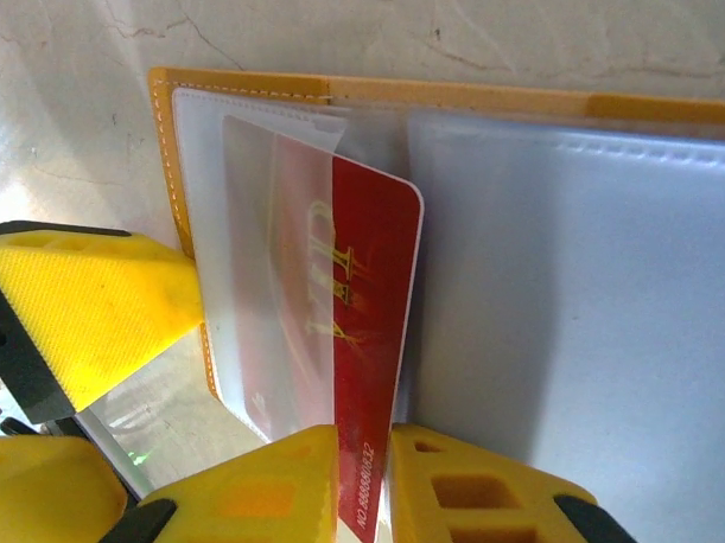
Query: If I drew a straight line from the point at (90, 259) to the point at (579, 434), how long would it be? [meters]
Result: About 0.123 meters
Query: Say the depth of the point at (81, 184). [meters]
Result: About 0.182 meters
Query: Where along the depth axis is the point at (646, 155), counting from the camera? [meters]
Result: About 0.054 meters
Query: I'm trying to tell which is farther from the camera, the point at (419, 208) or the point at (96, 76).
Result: The point at (96, 76)
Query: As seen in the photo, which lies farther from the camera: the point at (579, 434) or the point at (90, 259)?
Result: The point at (90, 259)
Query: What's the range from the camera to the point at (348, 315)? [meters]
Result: About 0.084 meters
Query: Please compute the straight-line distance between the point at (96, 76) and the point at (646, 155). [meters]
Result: About 0.157 meters
